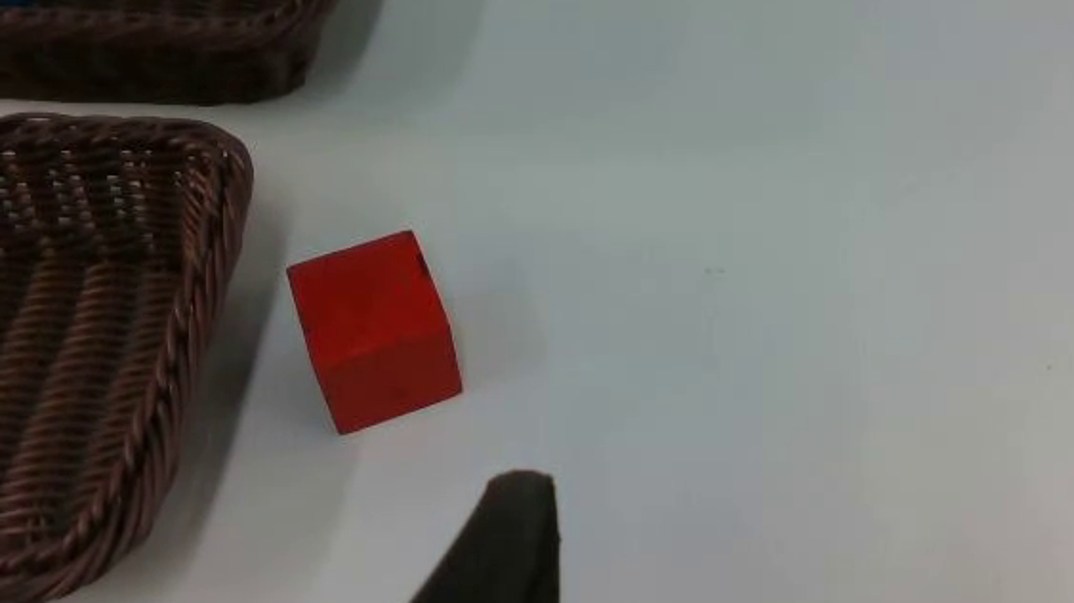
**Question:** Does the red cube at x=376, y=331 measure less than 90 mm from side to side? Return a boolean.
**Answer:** True

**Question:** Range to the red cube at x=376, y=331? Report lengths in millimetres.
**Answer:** About 410 mm.

